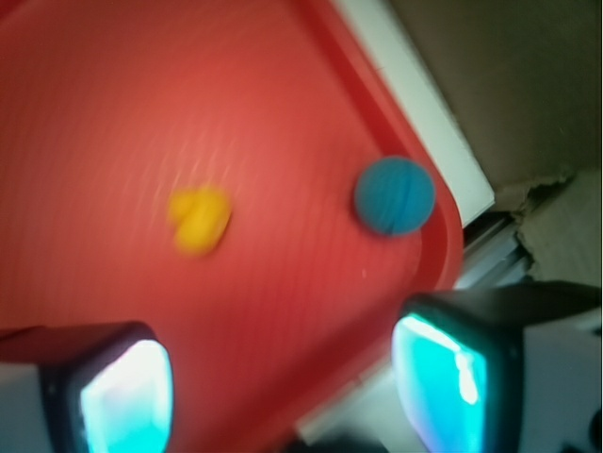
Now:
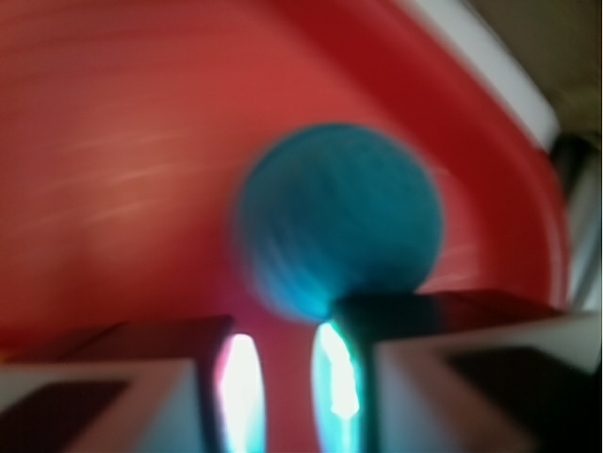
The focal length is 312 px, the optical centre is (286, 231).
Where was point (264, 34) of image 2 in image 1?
[301, 96]
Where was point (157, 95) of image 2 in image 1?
[244, 115]
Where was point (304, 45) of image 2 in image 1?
[320, 105]
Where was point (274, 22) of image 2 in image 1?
[308, 91]
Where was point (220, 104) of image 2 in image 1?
[272, 126]
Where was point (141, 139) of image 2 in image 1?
[232, 134]
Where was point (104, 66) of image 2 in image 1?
[223, 96]
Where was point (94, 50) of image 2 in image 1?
[220, 87]
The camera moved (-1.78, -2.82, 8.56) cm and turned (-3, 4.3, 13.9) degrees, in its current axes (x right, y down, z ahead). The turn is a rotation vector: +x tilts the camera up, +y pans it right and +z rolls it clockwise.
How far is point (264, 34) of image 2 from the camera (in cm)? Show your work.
Same point in image 1: (301, 96)
Lens distortion: small
Corrected for the turn = (301, 96) rotated by (3, -4.3, -13.9) degrees = (242, 79)
Shift in y = 79 - 34 = 45 px
Pixels from centre = 79 - 231 = -152 px
Depth = (focal length * move down - pixels from centre * move ahead) / shift = (312 * (-2.82) - (-152) * 8.56) / 45 = (-879.84 - (-1301.12)) / 45 = 421.28 / 45 = 9.4 cm
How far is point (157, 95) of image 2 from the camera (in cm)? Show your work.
Same point in image 1: (244, 115)
Lens distortion: small
Corrected for the turn = (244, 115) rotated by (3, -4.3, -13.9) degrees = (189, 111)
Shift in x = 189 - 157 = 32 px
Pixels from centre = 189 - 286 = -97 px
Depth = (focal length * move right - pixels from centre * move ahead) / shift = (312 * (-1.78) - (-97) * 8.56) / 32 = (-555.36 - (-830.32)) / 32 = 274.96 / 32 = 8.6 cm
